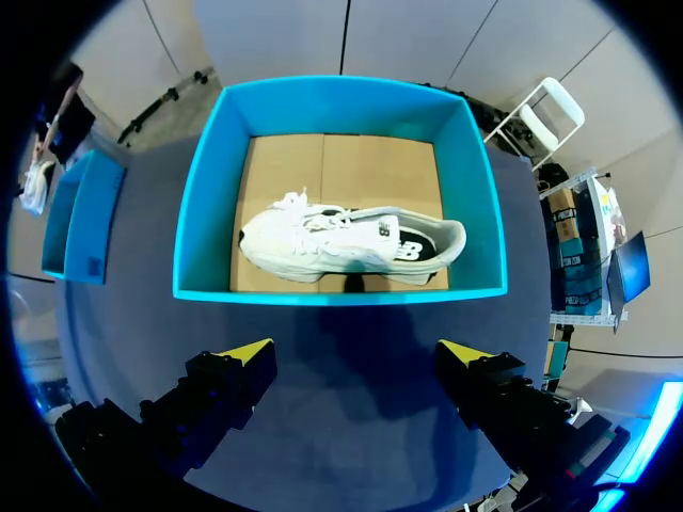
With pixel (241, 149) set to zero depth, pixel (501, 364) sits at -249 millimetres.
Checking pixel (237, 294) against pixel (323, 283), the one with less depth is pixel (237, 294).
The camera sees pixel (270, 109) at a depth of 281 millimetres.
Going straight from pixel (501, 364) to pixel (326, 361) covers 295 millimetres.
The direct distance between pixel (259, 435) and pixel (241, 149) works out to 507 millimetres.
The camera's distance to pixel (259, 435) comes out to 285 millimetres.
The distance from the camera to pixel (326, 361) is 320 millimetres.
